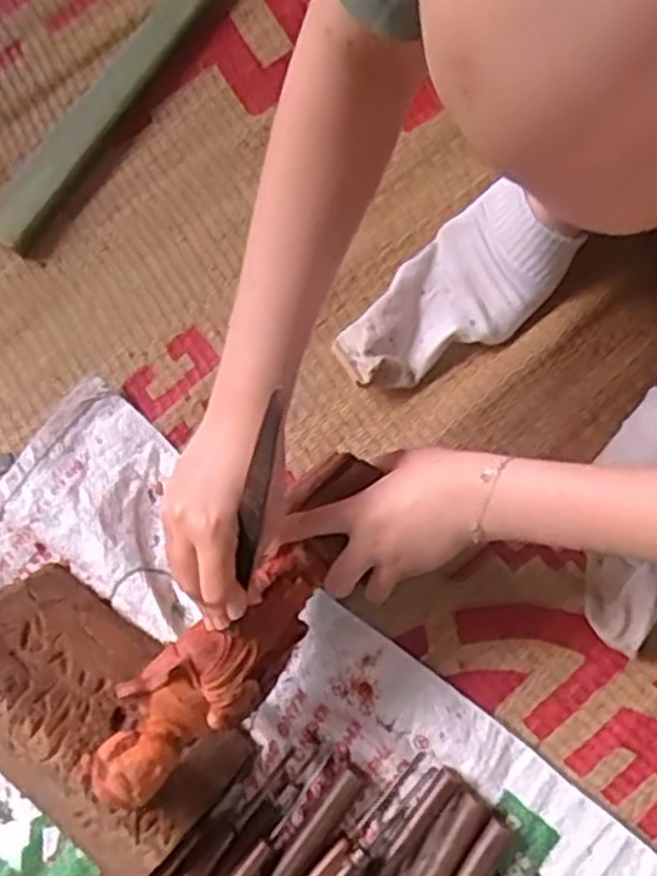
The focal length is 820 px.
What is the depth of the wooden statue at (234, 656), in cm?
53.1
